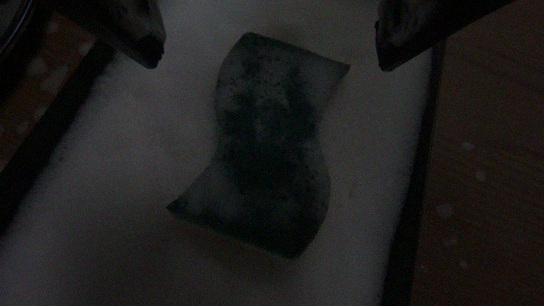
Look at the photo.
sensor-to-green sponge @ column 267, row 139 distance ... 154mm
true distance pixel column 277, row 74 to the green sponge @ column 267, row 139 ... 44mm
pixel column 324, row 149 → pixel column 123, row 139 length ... 117mm
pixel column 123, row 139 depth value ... 157mm
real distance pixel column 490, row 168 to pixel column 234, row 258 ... 180mm
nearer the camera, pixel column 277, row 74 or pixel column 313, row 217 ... pixel column 313, row 217
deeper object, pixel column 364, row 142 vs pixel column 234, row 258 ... pixel column 364, row 142
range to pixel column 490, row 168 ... 186mm
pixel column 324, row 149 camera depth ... 168mm
